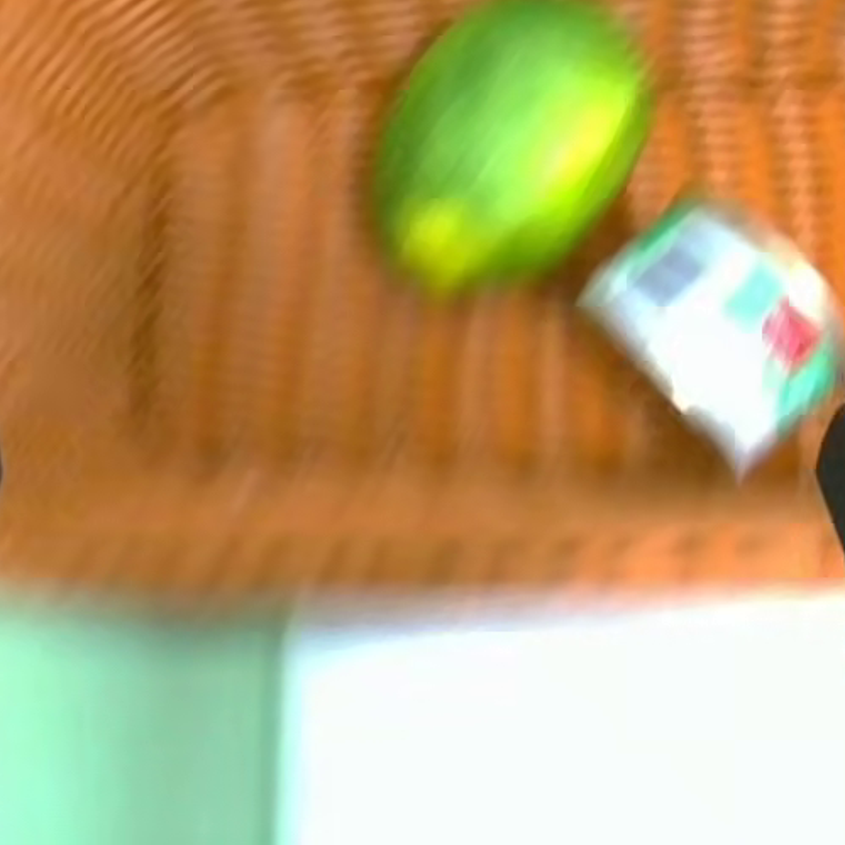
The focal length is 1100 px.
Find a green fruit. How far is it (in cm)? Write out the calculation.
Position in the image: (524, 107)
Endpoints: (407, 271), (607, 13)
Size in pixels = √((607 − 407)² + (271 − 13)²) = 326 px
Real size ≈ 8.1 cm
Distance from the camera = focal length × real size ÷ size in pixels = 1100 × 8.1 ÷ 326 = 27.3 cm
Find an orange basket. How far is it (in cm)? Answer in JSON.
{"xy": [290, 434], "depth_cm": 33.0}
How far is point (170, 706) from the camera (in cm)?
32.9
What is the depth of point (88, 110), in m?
0.32
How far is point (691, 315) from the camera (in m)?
0.26
